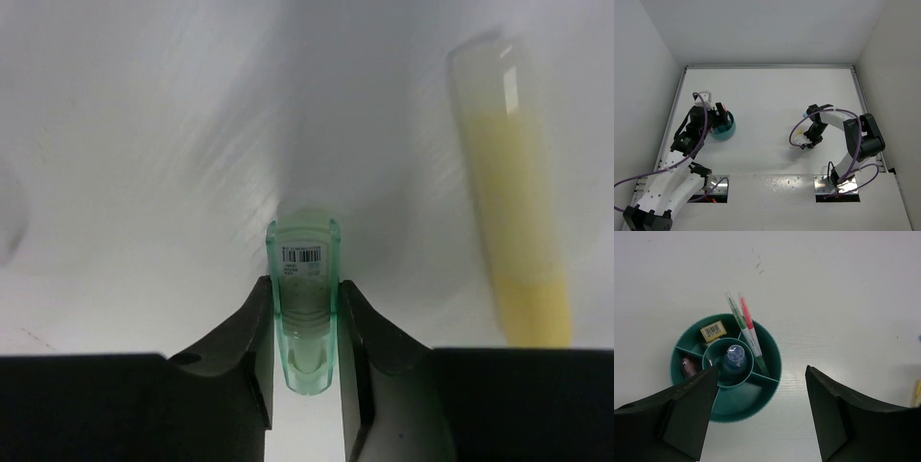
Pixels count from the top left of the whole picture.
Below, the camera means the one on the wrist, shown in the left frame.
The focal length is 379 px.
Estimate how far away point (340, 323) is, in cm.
12.6
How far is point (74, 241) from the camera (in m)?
0.151
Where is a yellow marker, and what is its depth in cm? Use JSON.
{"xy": [509, 212], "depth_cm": 13.1}
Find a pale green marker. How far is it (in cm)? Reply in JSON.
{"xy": [307, 256], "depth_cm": 13.3}
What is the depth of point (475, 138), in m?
0.123
